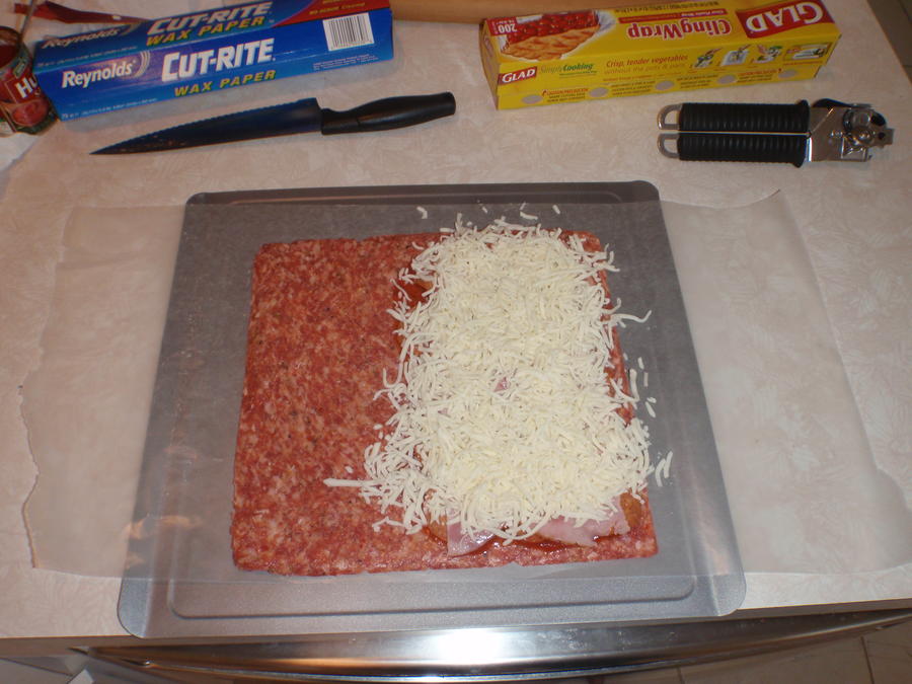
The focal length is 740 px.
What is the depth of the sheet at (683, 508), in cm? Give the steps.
Edge pixels: (125, 551), (740, 551)
True size parallel to the image plane ~ 45.9 cm
Apparent size = 740 - 125 = 615 px
Depth = focal length * true size / apparent size = 740 * 45.9 / 615 = 55.2 cm
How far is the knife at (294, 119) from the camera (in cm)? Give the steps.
Edge pixels: (113, 144), (455, 112)
True size parallel to the image plane ~ 31.2 cm
Apparent size = sqrt((455 - 113)**2 + (144 - 112)**2) = 343 px
Depth = focal length * true size / apparent size = 740 * 31.2 / 343 = 67.3 cm
